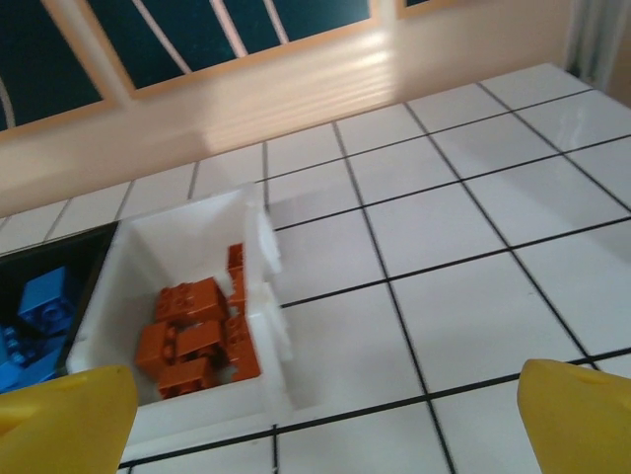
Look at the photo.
### How much distance separates the camera from the orange tray near (187,237)? Answer in a sentence.
That's 33.9 centimeters.

### Is the spot at (607,336) nearer to the point the photo was taken from than the spot at (277,130)? Answer yes or no.
Yes.

### How much distance separates the camera from the spot at (471,190)? Tell me briefly.
36.9 centimeters or so.

### Seen from the camera, which is farther off, the spot at (388,296) or the spot at (591,360)? Answer in a sentence.
The spot at (388,296), it's more distant.

### Which is more close to camera, the spot at (502,398) or the spot at (197,304)? Tell me briefly.
The spot at (502,398), it seems.

